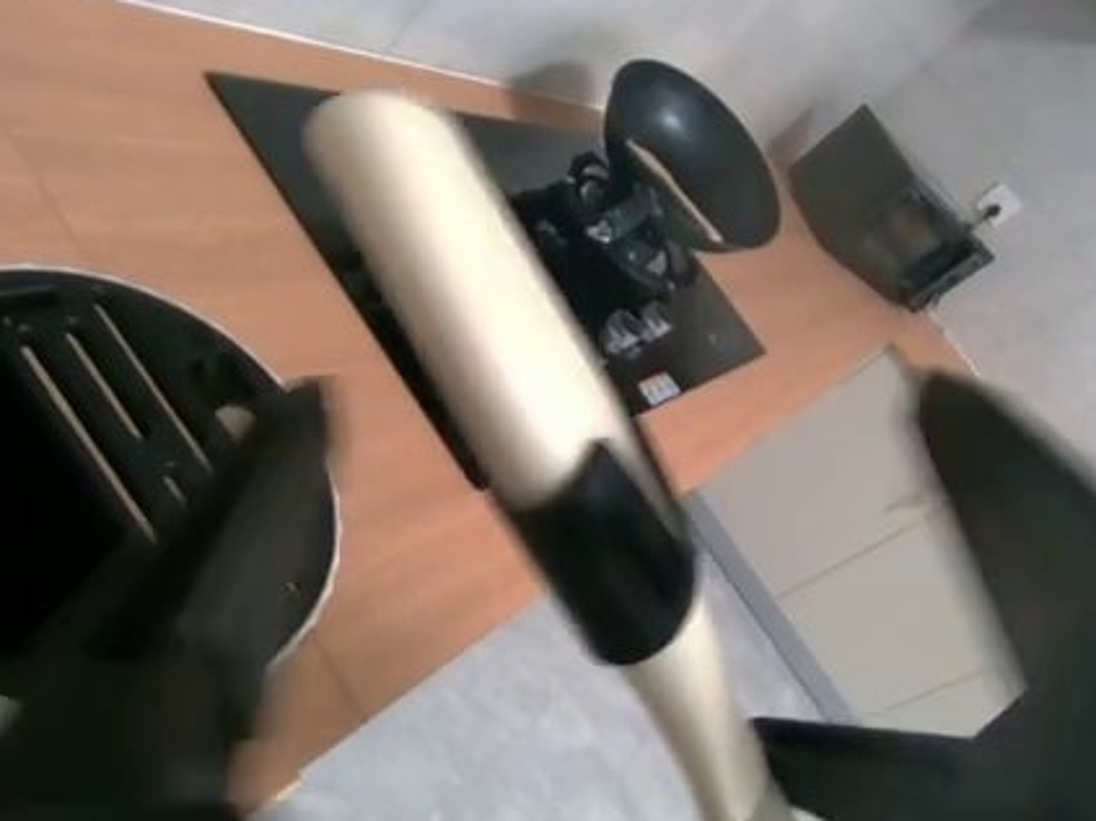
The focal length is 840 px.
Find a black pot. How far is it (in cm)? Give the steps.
Location: (685, 154)
Edges: (615, 83), (767, 243)
Span in the image = √((767 - 615)² + (243 - 83)²) = 221 px
True span ≈ 25.6 cm
Distance from the camera = focal length × true span / span in the image = 840 × 25.6 / 221 = 97.3 cm
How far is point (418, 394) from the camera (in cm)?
65.0
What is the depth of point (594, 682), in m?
1.809
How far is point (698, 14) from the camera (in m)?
1.137
